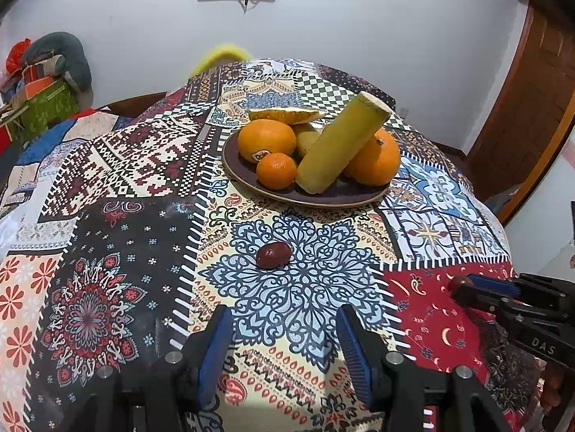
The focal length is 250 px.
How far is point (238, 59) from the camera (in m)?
1.070
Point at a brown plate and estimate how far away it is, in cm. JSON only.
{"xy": [343, 193], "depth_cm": 24.5}
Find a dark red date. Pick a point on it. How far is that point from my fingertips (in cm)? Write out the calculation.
Where the fingertips would meet: pixel (285, 312), depth ≈ 13.1 cm
Dark red date: pixel (275, 254), depth ≈ 17.6 cm
Forward = object depth - fingertip depth = 17.6 - 13.1 = 4.5 cm
Right of the fingertips ≈ -0.7 cm
Down from the fingertips ≈ -3.0 cm
Straight-line distance = sqrt(forward^2 + right^2 + down^2) = sqrt(4.5^2 + (-0.7)^2 + (-3.0)^2) = 5.5 cm
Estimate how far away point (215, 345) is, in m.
0.092
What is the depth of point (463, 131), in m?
1.606
